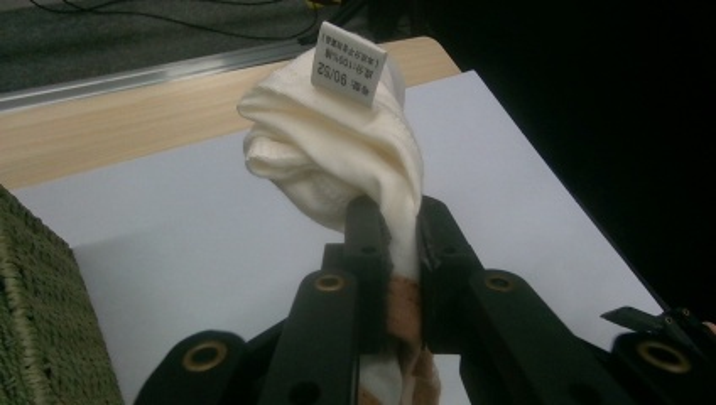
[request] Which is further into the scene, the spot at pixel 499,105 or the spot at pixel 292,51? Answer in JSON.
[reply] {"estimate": "spot at pixel 292,51"}
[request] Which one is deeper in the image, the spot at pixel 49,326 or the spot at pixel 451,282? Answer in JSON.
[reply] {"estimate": "spot at pixel 49,326"}
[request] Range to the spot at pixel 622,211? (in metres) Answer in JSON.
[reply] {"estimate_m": 0.853}
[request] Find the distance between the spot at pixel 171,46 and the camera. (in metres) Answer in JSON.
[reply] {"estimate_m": 1.260}
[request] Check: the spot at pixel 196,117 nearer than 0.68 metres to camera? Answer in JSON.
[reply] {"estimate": true}
